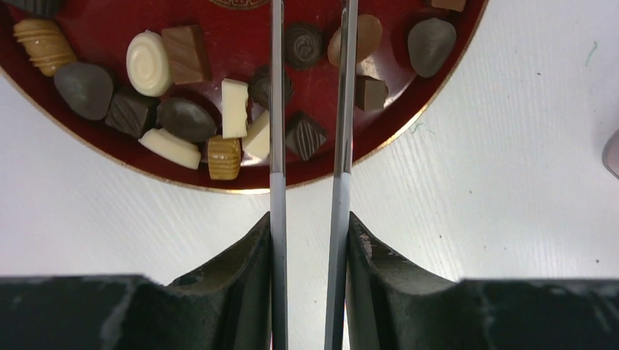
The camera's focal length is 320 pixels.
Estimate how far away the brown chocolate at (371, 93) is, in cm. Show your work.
Physical span: about 2.0 cm
Opposite edges: (371, 77), (371, 110)
Apparent span = 110 - 77 = 33 px
Distance from the camera = focal length * physical span / apparent span = 320 * 2.0 / 33 = 19.4 cm
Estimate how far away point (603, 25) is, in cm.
22.1
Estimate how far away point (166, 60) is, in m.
0.193
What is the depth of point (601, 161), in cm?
26.3
